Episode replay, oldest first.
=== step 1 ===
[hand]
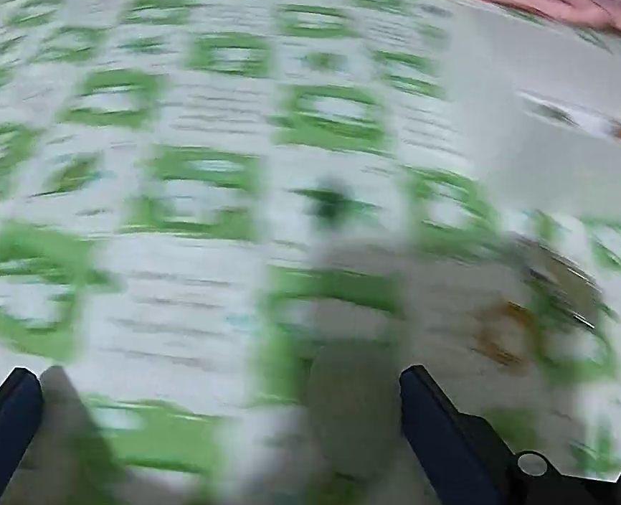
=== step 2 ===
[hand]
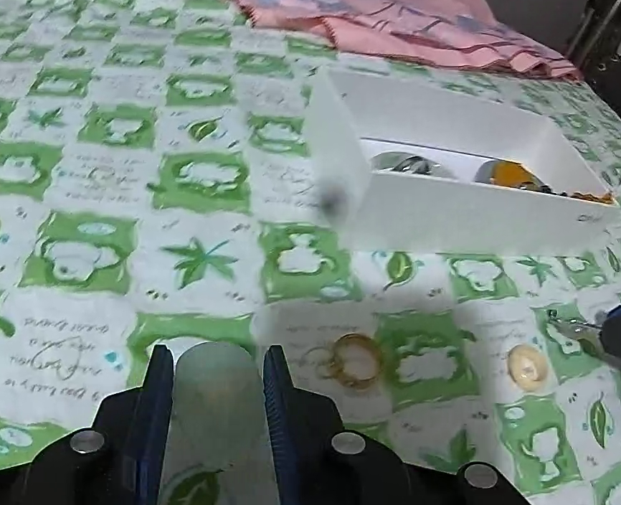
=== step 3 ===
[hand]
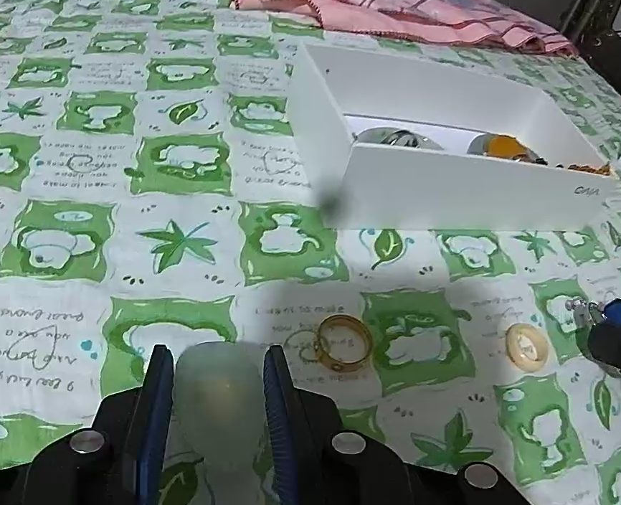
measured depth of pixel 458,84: 10 in
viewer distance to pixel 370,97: 10 in
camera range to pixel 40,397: 4 in
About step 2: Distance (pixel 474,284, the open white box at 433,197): 2 in
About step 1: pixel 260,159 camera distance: 6 in
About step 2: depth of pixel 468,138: 11 in
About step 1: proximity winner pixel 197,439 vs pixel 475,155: pixel 197,439
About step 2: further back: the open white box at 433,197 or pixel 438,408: the open white box at 433,197
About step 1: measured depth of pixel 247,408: 4 in
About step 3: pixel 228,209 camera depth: 7 in
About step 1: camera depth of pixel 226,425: 4 in
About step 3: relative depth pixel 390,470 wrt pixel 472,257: -5 in
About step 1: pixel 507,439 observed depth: 5 in
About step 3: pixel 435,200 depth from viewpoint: 8 in
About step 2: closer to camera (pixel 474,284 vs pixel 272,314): pixel 272,314
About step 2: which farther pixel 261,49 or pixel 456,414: pixel 261,49
